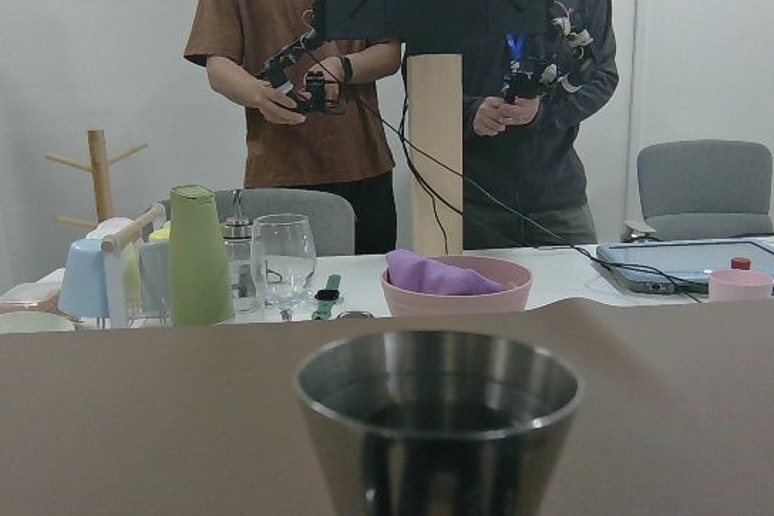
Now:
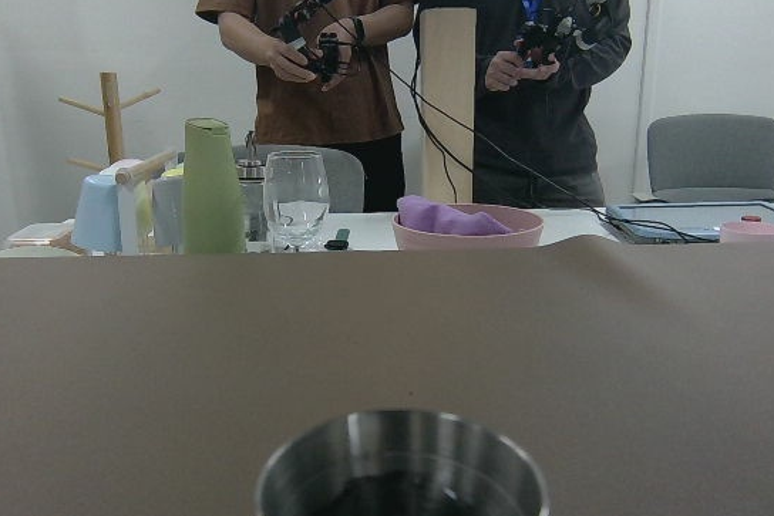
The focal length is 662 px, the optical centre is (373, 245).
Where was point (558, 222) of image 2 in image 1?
[549, 263]
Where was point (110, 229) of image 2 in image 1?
[97, 295]
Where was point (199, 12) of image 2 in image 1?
[188, 55]
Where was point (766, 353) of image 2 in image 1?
[753, 443]
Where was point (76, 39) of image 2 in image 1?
[66, 77]
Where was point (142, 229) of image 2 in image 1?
[130, 291]
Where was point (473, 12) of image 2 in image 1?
[458, 57]
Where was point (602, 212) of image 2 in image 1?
[593, 252]
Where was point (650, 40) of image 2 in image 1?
[638, 66]
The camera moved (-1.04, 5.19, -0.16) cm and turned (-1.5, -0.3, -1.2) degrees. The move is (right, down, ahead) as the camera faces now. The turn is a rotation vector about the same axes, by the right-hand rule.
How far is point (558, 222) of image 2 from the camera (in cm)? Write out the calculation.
Same point in image 1: (549, 263)
Lens distortion: small
With the camera's turn undone = (549, 263) rotated by (1.5, 0.3, 1.2) degrees = (552, 249)
Disparity in y = 249 - 222 = 27 px
Pixels from centre = 249 - 245 = 4 px
Depth = (focal length * move down - pixels from centre * move ahead) / disparity = (662 * 5.19 - 4 * (-0.16)) / 27 = (3435.78 - (-0.64)) / 27 = 3436.42 / 27 = 127.3 cm
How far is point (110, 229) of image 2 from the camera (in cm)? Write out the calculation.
Same point in image 1: (97, 295)
Lens distortion: small
With the camera's turn undone = (97, 295) rotated by (1.5, 0.3, 1.2) degrees = (101, 272)
Disparity in y = 272 - 229 = 43 px
Pixels from centre = 272 - 245 = 27 px
Depth = (focal length * move down - pixels from centre * move ahead) / disparity = (662 * 5.19 - 27 * (-0.16)) / 43 = (3435.78 - (-4.32)) / 43 = 3440.1 / 43 = 80.0 cm
